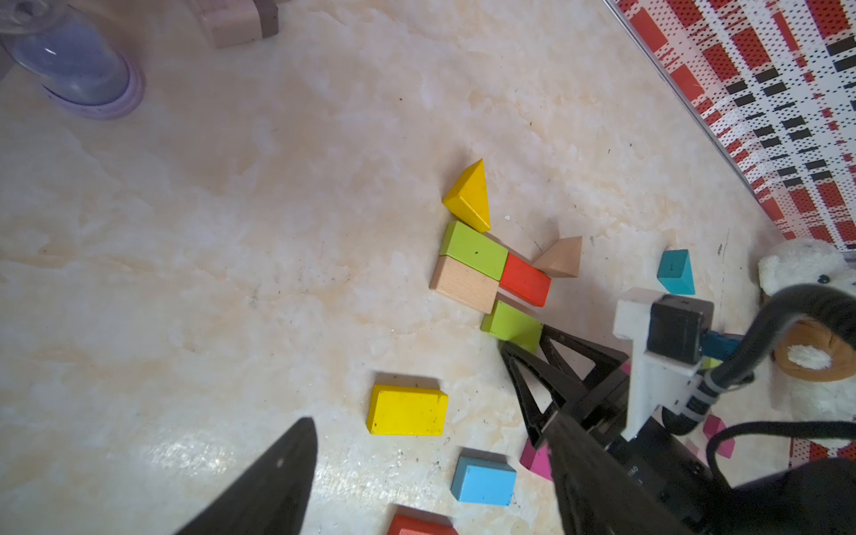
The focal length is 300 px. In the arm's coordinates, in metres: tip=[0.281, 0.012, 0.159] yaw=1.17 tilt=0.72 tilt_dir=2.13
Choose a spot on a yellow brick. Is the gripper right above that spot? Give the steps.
Yellow brick: at (408, 411)
Spot straight below the gripper: (345, 356)
Offset right in the image ≈ 0.046 m
Offset up in the image ≈ -0.040 m
Image right, in the arm's axes = (cos(yaw), sin(yaw)) = (cos(1.17), sin(1.17)) = (0.390, 0.921)
Image up, in the arm's axes = (-sin(yaw), cos(yaw)) = (-0.921, 0.390)
Move = offset right × image right + offset up × image up = 0.046 × (0.390, 0.921) + (-0.040) × (-0.921, 0.390) = (0.055, 0.027) m
New position = tip + move = (0.281, 0.012) + (0.055, 0.027) = (0.336, 0.039) m
Distance to move = √(0.055² + 0.027²) = 0.061 m
Lined up (within 0.02 m)? 0.061 ≥ 0.02, so no
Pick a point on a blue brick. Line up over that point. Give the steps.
Blue brick: at (483, 483)
Spot straight below the gripper: (345, 356)
Offset right in the image ≈ 0.117 m
Offset up in the image ≈ -0.109 m
Image right, in the arm's axes = (cos(yaw), sin(yaw)) = (cos(1.17), sin(1.17)) = (0.390, 0.921)
Image up, in the arm's axes = (-sin(yaw), cos(yaw)) = (-0.921, 0.390)
Move = offset right × image right + offset up × image up = 0.117 × (0.390, 0.921) + (-0.109) × (-0.921, 0.390) = (0.146, 0.065) m
New position = tip + move = (0.281, 0.012) + (0.146, 0.065) = (0.427, 0.077) m
Distance to move = √(0.146² + 0.065²) = 0.160 m
Already lined up (within 0.02 m)? 0.160 ≥ 0.02, so no
